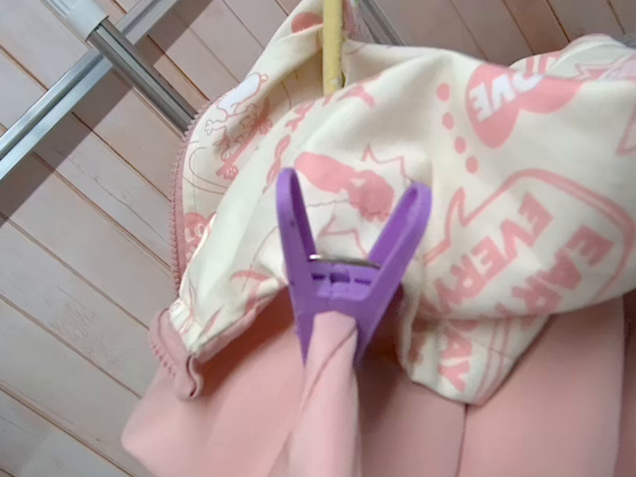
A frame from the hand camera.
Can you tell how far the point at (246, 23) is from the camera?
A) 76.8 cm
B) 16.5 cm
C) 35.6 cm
A
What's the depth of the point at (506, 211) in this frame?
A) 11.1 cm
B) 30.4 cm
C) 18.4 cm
A
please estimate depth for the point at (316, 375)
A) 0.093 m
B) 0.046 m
A
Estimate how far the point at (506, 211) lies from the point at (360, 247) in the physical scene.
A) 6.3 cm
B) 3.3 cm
B
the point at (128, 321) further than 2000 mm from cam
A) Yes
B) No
B
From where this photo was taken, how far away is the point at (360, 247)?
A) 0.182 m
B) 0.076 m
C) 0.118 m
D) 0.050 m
C
